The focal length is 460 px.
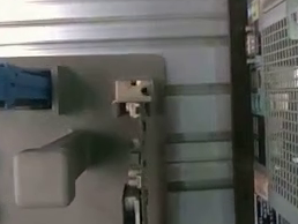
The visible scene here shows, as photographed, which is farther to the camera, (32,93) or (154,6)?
(154,6)

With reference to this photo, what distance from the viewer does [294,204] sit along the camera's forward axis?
0.26m

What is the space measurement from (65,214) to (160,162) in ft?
0.29

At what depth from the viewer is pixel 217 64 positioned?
377 mm

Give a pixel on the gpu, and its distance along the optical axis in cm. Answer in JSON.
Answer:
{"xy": [129, 218], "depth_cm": 29.9}

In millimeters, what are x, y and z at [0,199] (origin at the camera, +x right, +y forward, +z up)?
(-121, 376, -71)

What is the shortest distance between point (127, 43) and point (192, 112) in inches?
3.09

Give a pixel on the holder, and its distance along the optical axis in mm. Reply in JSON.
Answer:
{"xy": [85, 126], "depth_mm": 373}

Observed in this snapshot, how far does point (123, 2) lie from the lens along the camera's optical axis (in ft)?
1.23

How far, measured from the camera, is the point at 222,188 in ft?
1.25

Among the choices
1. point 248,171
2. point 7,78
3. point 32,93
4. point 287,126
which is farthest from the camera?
point 248,171

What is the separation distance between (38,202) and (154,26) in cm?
19.4

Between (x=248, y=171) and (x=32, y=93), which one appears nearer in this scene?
(x=32, y=93)

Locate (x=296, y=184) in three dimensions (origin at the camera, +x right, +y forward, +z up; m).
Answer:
(0.085, 0.260, -0.042)

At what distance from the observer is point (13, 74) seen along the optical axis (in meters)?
0.25

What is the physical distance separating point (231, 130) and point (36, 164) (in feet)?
0.60

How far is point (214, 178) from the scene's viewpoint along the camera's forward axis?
38.0 cm

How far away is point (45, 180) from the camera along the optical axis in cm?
23.3

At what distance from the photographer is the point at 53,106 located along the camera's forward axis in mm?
334
